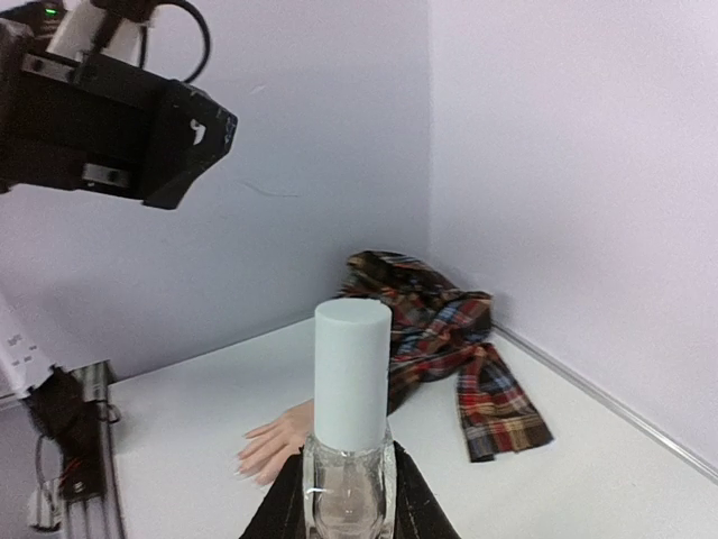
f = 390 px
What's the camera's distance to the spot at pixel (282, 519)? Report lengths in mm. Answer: 62 mm or so.
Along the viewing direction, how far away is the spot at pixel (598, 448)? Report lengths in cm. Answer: Estimated at 44.5 cm.
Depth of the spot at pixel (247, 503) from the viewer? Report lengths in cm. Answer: It's 41.6 cm away.
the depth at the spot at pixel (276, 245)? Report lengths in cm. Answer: Looks like 71.5 cm.
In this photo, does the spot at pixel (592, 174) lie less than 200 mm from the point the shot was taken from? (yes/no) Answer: No
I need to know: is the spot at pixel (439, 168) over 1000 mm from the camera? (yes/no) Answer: No
